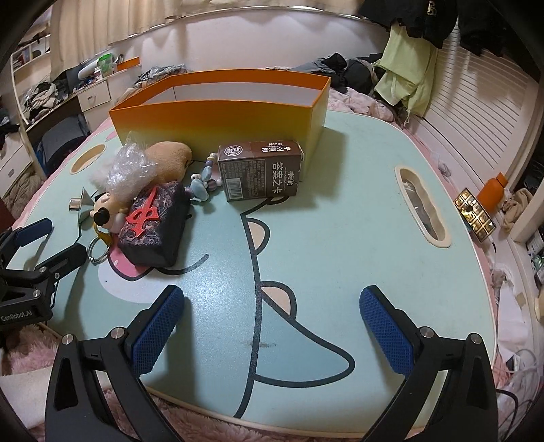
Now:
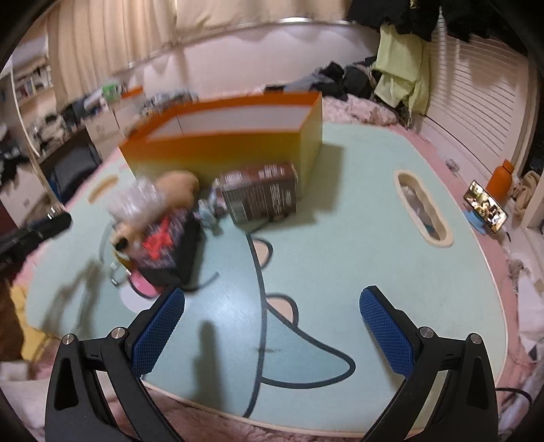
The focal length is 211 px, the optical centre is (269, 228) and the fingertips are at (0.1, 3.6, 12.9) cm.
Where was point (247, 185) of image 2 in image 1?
[248, 160]
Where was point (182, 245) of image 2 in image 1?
[170, 221]
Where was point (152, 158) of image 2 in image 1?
[143, 125]
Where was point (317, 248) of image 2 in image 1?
[317, 236]
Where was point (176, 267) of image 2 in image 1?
[161, 246]
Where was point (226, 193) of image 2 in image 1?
[224, 166]
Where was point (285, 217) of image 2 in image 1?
[284, 199]
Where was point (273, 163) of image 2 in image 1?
[277, 139]
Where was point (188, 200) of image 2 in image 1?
[179, 171]
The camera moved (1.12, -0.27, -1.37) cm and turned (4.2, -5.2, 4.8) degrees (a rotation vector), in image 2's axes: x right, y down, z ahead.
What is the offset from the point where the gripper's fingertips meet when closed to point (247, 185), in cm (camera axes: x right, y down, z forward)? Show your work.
In image 1: (248, 160)
Lens distortion: small
With the camera's turn undone = (248, 160) rotated by (-4.2, 5.2, -4.8) degrees = (263, 178)
Shift in x = 263 - 247 = 16 px
Pixels from centre = 263 - 269 = -6 px
Depth = (focal length * move right - pixels from centre * move ahead) / shift = (211 * 1.12 - (-6) * (-1.37)) / 16 = (236.32 - 8.22) / 16 = 228.1 / 16 = 14.3 cm
Right of the camera = (x - centre x) * depth / focal length = (247 - 269) * 14.3 / 211 = -1.5 cm
Down from the camera = (y - centre y) * depth / focal length = (185 - 228) * 14.3 / 211 = -2.9 cm
Offset = (right, down, depth) - fingertips = (-1.5, -2.9, 14.3) - (0.1, 3.6, 12.9) = (-1.6, -6.5, 1.4) cm
Between the fingers? no
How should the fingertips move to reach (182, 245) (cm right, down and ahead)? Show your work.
In image 1: (170, 221)
Lens distortion: too large to triangulate
Depth by eye: about 13.9 cm
Right of the camera: about -6.1 cm
Down from the camera: about 1.2 cm
Offset = (right, down, depth) - fingertips = (-6.1, 1.2, 13.9) - (0.1, 3.6, 12.9) = (-6.2, -2.4, 1.0) cm
Between the fingers? no
